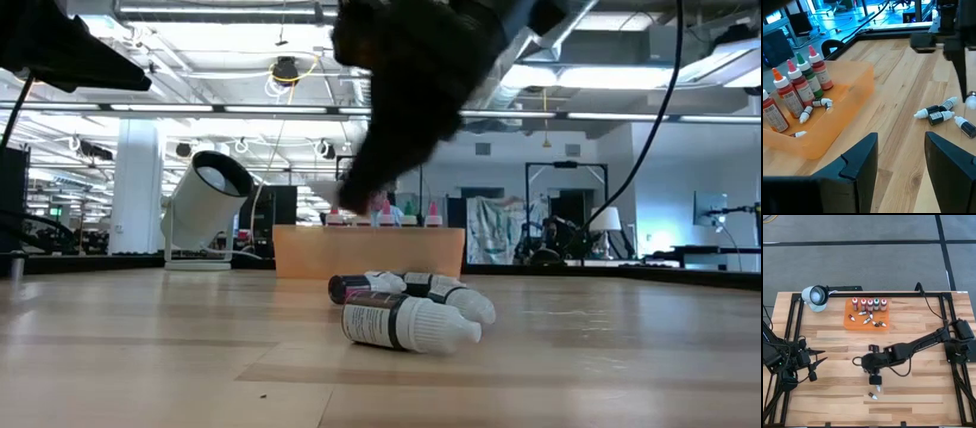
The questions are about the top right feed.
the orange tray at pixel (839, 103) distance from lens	36 cm
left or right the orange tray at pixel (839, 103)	left
